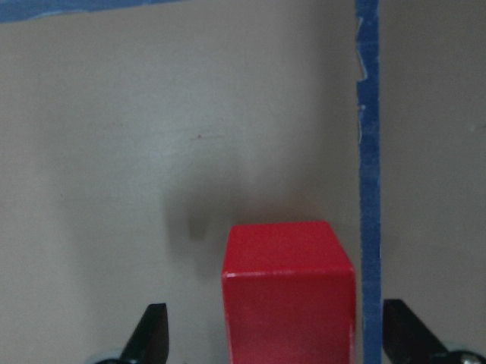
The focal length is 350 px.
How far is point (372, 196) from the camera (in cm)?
17.2
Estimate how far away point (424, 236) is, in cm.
17.6
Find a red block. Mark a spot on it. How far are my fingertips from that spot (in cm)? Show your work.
Where the fingertips would meet: at (272, 309), depth ≈ 16.0 cm
Red block: at (288, 299), depth ≈ 12.9 cm
Ahead = object depth - fingertip depth = 12.9 - 16.0 = -3.1 cm
Right of the fingertips ≈ 0.4 cm
Down from the fingertips ≈ -1.5 cm
Total distance = √(ahead² + right² + down²) = √((-3.1)² + 0.4² + (-1.5)²) = 3.5 cm
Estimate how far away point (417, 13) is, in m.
0.151
